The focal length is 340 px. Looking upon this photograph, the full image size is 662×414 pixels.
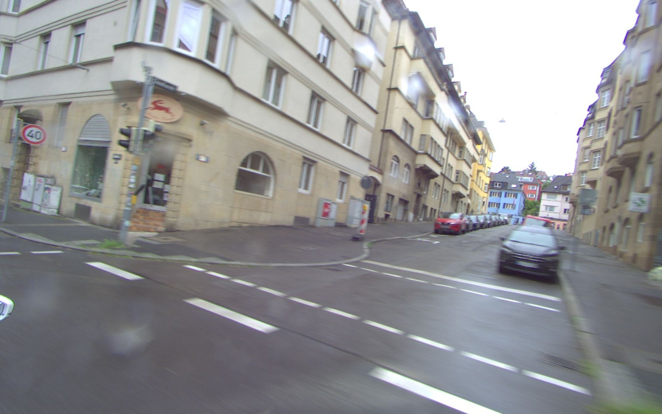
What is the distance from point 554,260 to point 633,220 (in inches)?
541

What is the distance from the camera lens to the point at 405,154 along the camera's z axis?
29.0 metres

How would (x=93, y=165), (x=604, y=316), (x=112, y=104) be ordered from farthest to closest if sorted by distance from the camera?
(x=93, y=165) → (x=112, y=104) → (x=604, y=316)

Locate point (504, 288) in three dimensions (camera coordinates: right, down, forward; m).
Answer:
(4.60, 1.87, 9.11)

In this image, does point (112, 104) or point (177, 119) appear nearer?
point (177, 119)

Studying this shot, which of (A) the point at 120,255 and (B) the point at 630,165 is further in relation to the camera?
(B) the point at 630,165

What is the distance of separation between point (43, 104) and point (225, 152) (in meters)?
9.28

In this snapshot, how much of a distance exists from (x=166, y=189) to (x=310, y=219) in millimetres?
7734

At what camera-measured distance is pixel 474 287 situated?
8.80m

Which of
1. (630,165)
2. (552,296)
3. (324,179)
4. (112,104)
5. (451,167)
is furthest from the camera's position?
(451,167)

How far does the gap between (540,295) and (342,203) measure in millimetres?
13738

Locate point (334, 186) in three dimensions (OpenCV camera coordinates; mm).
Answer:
(110, -1675, 19615)

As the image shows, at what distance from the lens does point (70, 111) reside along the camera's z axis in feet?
43.5

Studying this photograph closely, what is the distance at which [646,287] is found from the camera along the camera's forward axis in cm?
1145

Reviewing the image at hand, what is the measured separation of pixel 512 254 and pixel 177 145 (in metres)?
11.5

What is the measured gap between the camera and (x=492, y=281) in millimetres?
10050

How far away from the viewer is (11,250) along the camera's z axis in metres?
6.84

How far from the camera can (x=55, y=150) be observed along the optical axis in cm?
1367

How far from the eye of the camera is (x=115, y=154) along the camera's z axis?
445 inches

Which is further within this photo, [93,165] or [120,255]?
[93,165]

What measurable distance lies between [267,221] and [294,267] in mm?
6888

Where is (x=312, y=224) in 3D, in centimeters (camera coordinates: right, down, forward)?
(-108, 42, 1822)

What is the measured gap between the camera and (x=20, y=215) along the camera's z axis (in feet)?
39.9
